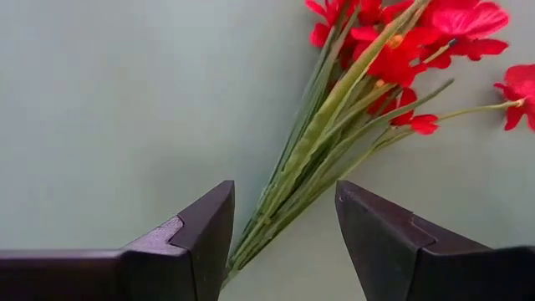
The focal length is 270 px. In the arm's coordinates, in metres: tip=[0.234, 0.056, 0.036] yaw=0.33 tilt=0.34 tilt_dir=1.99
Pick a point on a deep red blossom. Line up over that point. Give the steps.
Deep red blossom: pixel (519, 87)
Going straight down, the gripper lands at: (289, 184)
Offset right in the image ≈ 0.125 m
Offset up in the image ≈ 0.051 m
Image right, in the arm's axes = (cos(yaw), sin(yaw)) = (cos(0.33), sin(0.33)) = (0.946, 0.324)
Image up, in the arm's axes = (-sin(yaw), cos(yaw)) = (-0.324, 0.946)
Move = offset right × image right + offset up × image up = 0.125 × (0.946, 0.324) + 0.051 × (-0.324, 0.946) = (0.102, 0.089) m
Target = tip + move = (0.234, 0.056) + (0.102, 0.089) = (0.336, 0.145) m
Distance to move = √(0.102² + 0.089²) = 0.135 m
Lined up before moving (within 0.02 m)? 0.135 ≥ 0.02, so no
